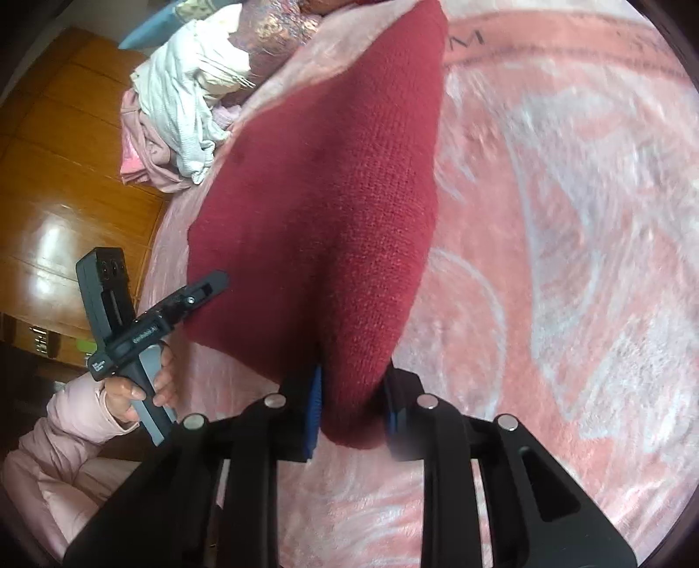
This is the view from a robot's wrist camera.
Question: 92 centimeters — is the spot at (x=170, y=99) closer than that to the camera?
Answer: yes

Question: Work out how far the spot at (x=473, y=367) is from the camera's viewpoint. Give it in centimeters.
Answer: approx. 12.2 centimeters

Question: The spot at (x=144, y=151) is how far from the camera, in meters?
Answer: approx. 0.508 meters

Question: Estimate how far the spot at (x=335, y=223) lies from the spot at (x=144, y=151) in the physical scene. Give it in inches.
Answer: approx. 30.2 inches

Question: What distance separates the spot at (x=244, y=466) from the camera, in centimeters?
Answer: approx. 5.2 centimeters

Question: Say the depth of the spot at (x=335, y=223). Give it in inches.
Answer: approx. 4.7 inches

